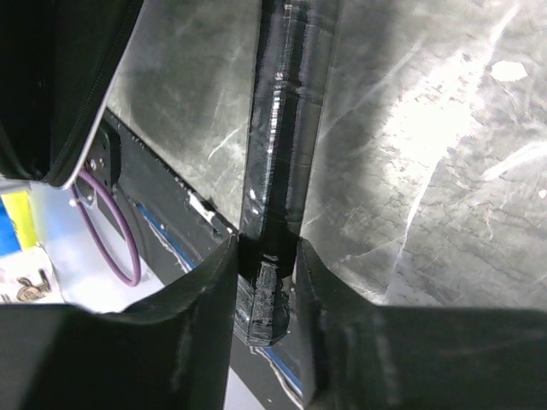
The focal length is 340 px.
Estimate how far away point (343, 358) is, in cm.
4.7
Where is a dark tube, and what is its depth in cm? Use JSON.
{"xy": [297, 27], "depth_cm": 10.5}
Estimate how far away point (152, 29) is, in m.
0.22
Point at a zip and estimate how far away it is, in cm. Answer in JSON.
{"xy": [61, 157], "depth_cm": 17.6}
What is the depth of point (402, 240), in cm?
13.7
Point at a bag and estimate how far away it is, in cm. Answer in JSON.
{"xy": [61, 46], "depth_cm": 16.0}
